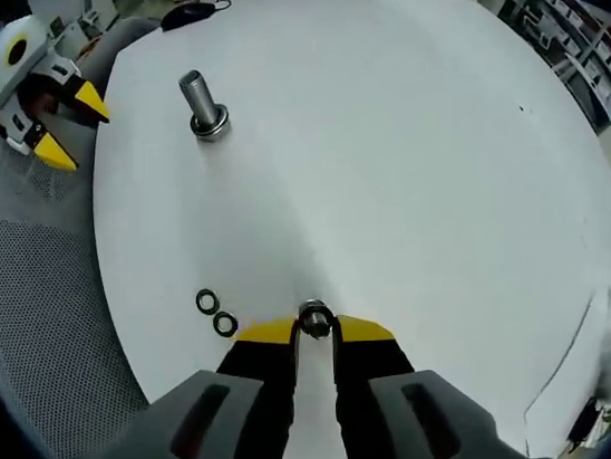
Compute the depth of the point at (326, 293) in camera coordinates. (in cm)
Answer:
16.0 centimetres.
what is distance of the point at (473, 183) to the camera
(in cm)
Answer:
18.1 centimetres.
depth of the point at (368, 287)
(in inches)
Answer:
6.3 inches.
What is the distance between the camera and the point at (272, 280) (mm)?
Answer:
162 millimetres.
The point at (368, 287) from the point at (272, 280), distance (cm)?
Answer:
6.8 centimetres.
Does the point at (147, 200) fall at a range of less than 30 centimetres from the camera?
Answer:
Yes.
